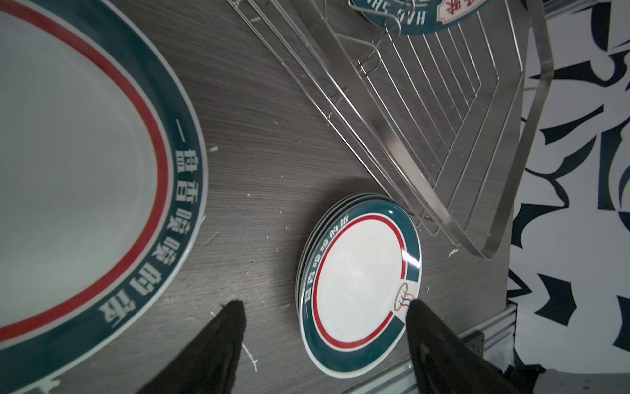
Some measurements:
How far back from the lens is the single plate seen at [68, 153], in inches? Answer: About 4.9 inches.
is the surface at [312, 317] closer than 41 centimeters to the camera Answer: Yes.
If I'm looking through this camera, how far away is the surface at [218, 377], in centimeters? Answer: About 7.8 centimeters.
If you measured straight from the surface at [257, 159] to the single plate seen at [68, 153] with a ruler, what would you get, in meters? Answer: About 0.118 meters.
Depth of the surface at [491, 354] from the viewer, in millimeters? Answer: About 510 millimeters.
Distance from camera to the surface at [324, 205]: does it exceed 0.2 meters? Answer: Yes.
